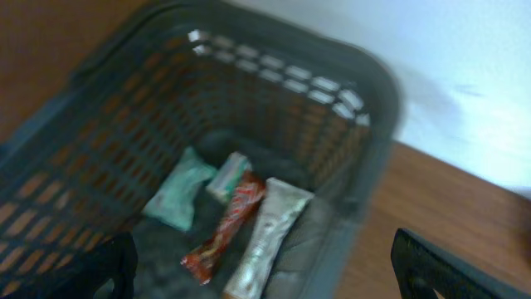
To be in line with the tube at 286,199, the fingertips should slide 3.2 cm right.
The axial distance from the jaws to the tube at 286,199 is 28.0 cm.
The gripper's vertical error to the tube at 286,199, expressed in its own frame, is 18.7 cm down.
